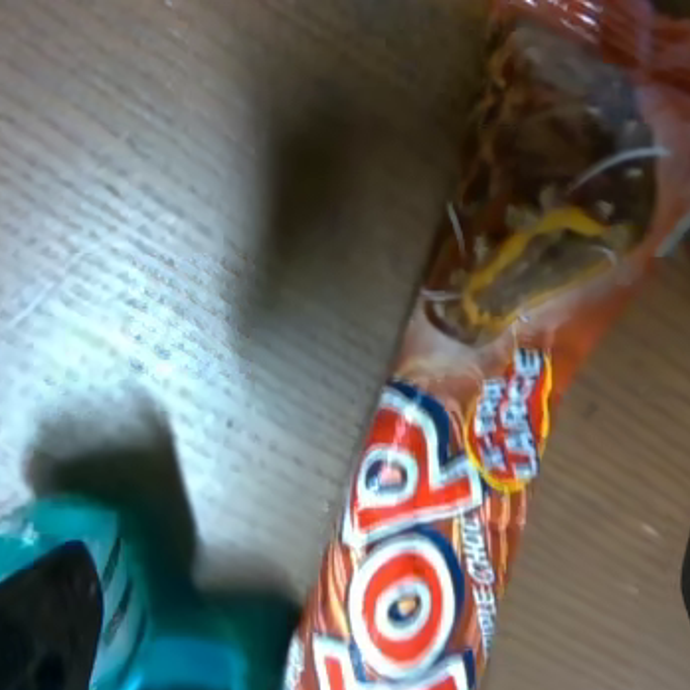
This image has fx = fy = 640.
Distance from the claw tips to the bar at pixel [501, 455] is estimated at 4 centimetres.
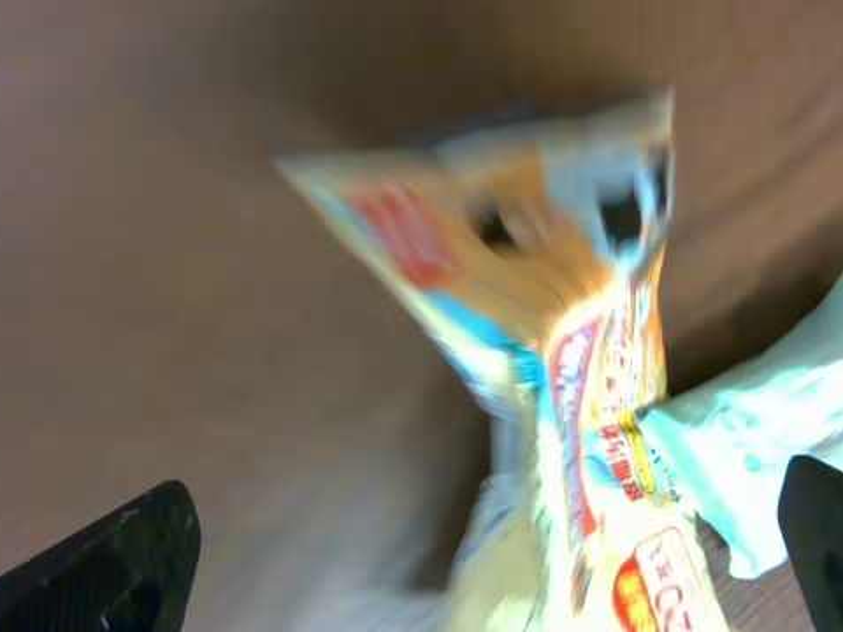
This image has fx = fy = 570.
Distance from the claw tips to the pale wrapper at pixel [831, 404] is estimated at 16 centimetres.
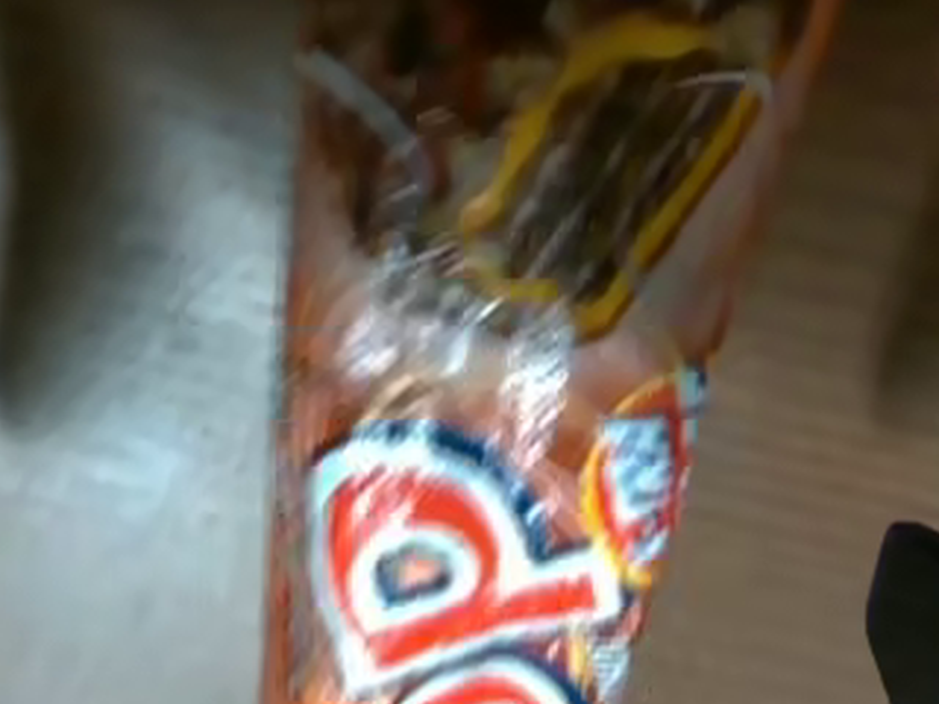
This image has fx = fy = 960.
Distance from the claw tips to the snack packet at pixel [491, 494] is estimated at 3 centimetres.
